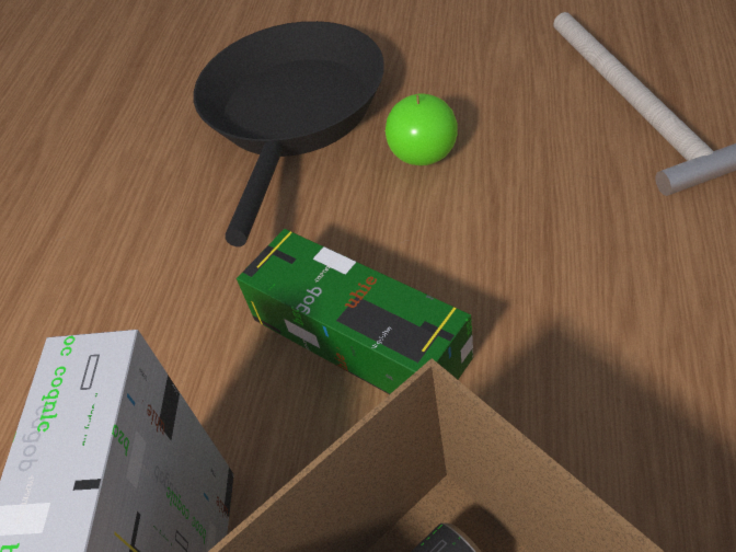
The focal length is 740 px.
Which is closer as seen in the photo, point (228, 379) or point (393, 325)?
point (393, 325)

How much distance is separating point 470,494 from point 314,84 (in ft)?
1.924

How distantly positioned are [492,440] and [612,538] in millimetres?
92

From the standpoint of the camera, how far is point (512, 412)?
2.083 ft

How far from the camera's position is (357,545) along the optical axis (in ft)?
1.826

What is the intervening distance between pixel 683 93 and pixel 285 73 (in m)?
0.499

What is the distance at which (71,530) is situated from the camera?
387 millimetres

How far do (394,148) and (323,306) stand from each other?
9.63 inches

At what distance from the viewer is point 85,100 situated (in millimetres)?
1023

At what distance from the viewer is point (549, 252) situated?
73.9 centimetres

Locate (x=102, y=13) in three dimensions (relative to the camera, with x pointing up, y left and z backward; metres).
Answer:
(0.413, 0.418, -1.167)

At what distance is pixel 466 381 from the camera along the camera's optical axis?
2.165 feet

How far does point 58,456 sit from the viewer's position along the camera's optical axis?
417 millimetres

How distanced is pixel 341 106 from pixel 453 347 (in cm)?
42.5

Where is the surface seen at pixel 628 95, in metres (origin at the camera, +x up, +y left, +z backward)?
(0.207, -0.298, -0.847)

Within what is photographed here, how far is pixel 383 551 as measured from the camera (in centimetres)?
57.3

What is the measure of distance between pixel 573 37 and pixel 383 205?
13.55 inches

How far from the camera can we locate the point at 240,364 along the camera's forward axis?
70.7cm

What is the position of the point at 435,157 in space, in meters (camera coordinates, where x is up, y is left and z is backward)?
(0.130, -0.074, -0.810)
